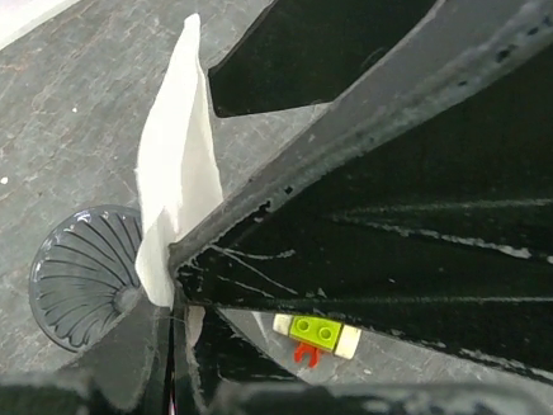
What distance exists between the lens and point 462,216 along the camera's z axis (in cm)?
8.1

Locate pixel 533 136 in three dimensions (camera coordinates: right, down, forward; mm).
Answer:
(30, -9, 72)

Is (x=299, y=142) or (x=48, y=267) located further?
(x=48, y=267)

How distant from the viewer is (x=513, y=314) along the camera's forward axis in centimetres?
9.2

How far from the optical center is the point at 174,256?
0.105m

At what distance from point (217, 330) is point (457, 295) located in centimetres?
4.0

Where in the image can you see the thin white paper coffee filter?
[178,155]

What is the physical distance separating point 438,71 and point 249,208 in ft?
0.114

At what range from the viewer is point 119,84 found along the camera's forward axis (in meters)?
0.533

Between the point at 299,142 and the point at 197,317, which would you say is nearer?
the point at 299,142

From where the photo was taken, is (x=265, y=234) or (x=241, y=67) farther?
(x=241, y=67)

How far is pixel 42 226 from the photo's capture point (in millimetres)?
477

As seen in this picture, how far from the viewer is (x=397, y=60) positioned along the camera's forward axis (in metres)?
0.070

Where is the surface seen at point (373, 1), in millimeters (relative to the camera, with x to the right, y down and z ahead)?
(22, -47, 131)

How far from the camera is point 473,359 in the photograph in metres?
0.091

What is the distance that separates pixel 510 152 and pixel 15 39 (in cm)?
60.3

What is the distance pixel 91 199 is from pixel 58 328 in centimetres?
15.2

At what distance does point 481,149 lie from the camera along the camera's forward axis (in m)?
0.074
